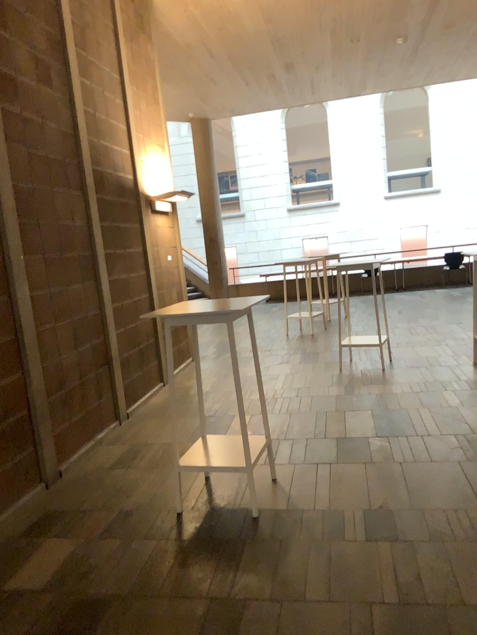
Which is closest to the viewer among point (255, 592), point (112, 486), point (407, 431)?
point (255, 592)

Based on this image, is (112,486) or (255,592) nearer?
(255,592)

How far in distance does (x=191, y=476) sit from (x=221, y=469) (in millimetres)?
254

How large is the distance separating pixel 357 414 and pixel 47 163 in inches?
124

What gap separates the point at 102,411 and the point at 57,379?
78 centimetres

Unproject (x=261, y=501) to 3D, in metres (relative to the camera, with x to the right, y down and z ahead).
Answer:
(0.12, 1.08, 3.07)

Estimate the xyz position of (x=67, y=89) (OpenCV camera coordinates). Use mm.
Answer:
(-1448, -1904, 4410)

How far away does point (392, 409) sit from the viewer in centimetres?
439

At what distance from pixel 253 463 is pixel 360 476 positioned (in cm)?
76

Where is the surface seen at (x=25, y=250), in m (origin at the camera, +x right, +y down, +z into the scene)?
(-1.43, -0.43, 3.50)

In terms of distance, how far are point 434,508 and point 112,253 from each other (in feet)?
11.6

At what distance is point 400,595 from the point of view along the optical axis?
2.18 m

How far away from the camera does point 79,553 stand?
2.74 metres

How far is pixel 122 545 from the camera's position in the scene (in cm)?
277

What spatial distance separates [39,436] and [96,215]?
2065 millimetres

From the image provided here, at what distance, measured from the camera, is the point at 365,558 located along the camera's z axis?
2.44m

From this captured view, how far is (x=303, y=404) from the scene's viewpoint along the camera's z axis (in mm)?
4770

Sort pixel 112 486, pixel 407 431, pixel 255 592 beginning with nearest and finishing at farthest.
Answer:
pixel 255 592
pixel 112 486
pixel 407 431

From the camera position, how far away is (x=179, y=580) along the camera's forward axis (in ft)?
7.94

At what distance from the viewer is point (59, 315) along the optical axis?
392cm

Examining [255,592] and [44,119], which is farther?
[44,119]

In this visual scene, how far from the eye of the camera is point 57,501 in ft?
10.9
